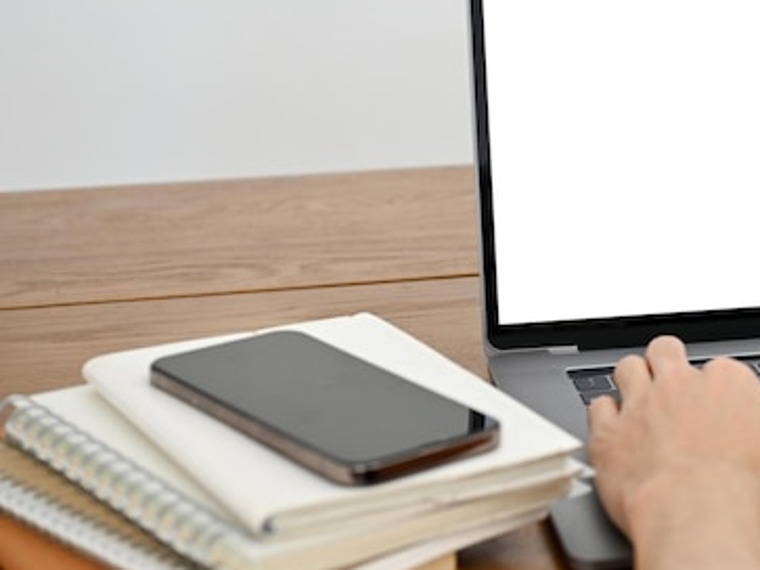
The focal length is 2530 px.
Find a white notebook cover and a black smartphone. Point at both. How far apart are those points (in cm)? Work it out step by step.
White notebook cover: at (302, 489), depth ≈ 104.9 cm
Black smartphone: at (323, 407), depth ≈ 111.0 cm
Difference across the image ≈ 2.8 cm
Depth difference = 111.0 - 104.9 = 6.1 cm
Straight-line distance = √(difference across the image² + depth difference²) = √(2.8² + 6.1²) = 6.7 cm
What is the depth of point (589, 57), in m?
1.35
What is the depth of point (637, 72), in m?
1.36
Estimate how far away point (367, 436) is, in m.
1.08
